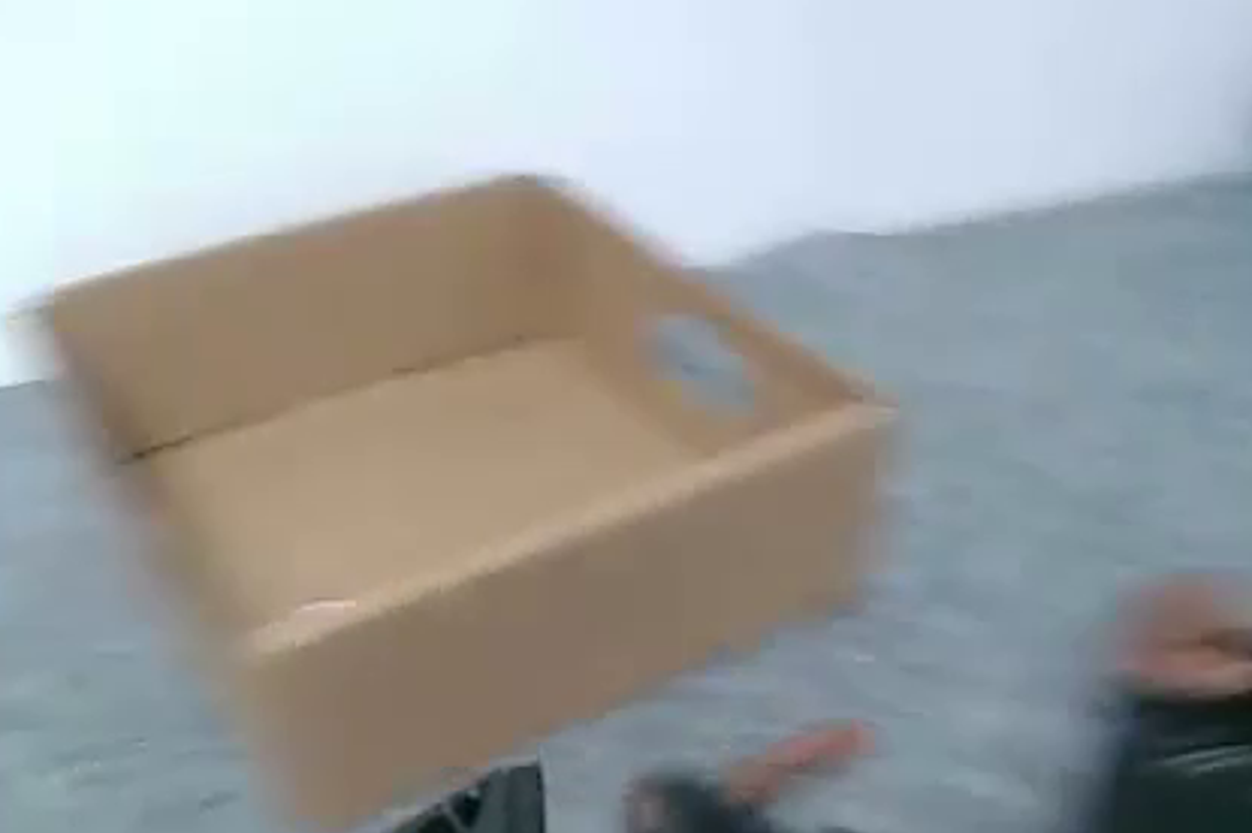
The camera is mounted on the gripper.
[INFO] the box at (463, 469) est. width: 19.6 centimetres.
